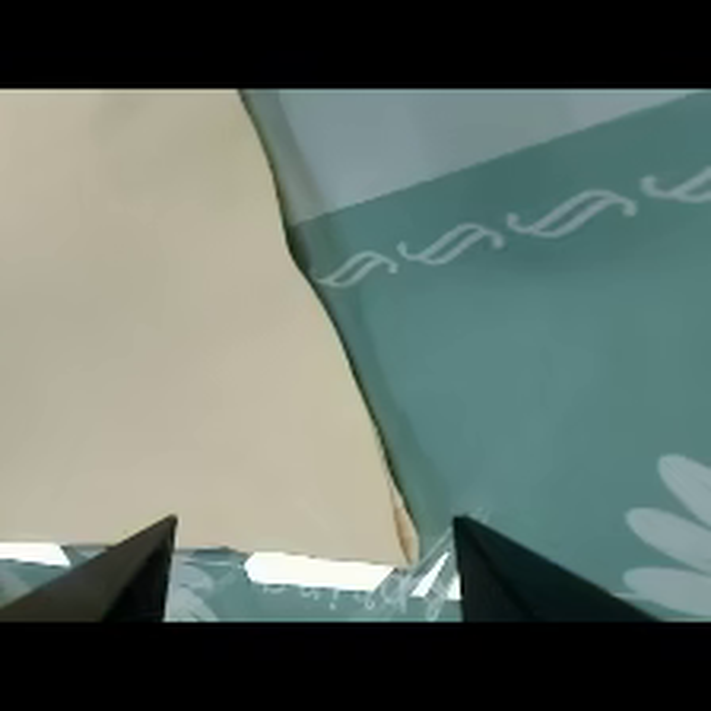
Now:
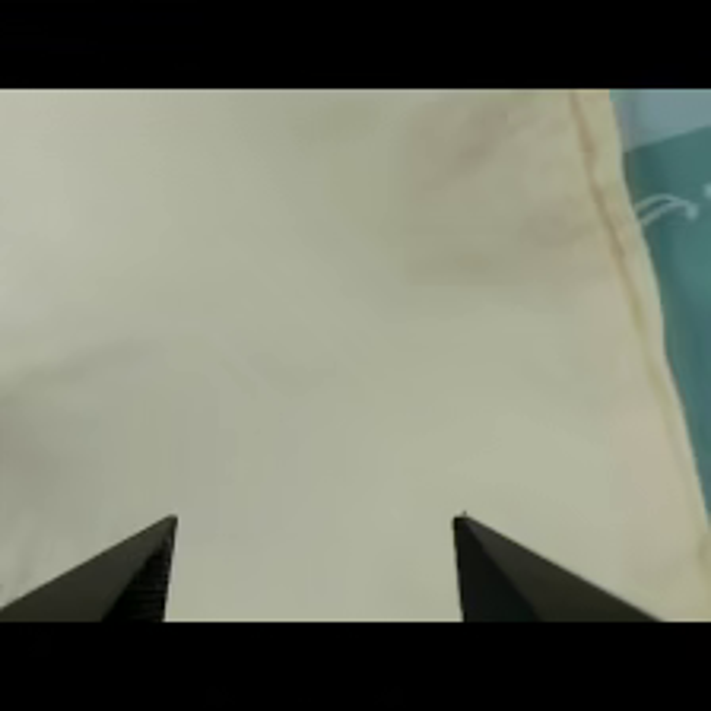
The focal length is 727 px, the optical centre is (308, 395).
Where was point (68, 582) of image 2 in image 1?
on the gripper
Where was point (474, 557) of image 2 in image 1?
on the gripper
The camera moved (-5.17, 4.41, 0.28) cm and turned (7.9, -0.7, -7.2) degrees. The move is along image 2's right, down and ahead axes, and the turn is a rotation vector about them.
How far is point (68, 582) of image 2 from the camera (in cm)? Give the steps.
In image 1: it moves with the camera, so can't triangulate
Depth by eye ≈ 14.8 cm
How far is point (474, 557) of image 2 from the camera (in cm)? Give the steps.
In image 1: it moves with the camera, so can't triangulate
Depth by eye ≈ 17.7 cm
